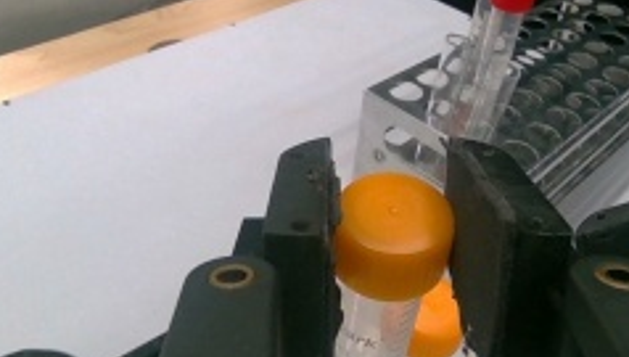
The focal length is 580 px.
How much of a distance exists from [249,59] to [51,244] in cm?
22.6

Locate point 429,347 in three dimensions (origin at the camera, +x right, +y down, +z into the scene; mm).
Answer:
(29, 42, 142)

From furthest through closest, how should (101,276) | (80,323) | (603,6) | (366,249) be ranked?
(603,6) > (101,276) > (80,323) > (366,249)

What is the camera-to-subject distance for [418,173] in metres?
0.31

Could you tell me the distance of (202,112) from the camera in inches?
16.25

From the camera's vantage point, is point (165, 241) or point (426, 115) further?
point (165, 241)

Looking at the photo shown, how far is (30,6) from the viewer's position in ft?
6.60

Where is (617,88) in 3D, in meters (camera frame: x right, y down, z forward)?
(0.177, -0.053, 0.329)

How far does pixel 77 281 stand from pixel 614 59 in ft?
1.12

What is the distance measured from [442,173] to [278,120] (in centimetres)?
14.8

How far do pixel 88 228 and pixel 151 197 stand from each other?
0.04 meters

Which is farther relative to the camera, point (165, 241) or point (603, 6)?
point (603, 6)

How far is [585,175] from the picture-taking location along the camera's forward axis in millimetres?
344

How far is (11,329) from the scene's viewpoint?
0.893 feet

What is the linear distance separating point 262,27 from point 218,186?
213mm

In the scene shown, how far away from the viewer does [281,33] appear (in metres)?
0.51

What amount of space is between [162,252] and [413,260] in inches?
9.58

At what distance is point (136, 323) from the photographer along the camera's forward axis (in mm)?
279

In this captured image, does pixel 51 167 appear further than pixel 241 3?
No

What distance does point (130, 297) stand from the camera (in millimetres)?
290

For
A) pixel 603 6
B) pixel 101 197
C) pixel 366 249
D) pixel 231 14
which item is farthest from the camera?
pixel 231 14

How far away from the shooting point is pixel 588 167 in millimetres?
336

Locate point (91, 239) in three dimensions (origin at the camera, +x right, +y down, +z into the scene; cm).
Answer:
(-12.2, 3.3, 31.7)
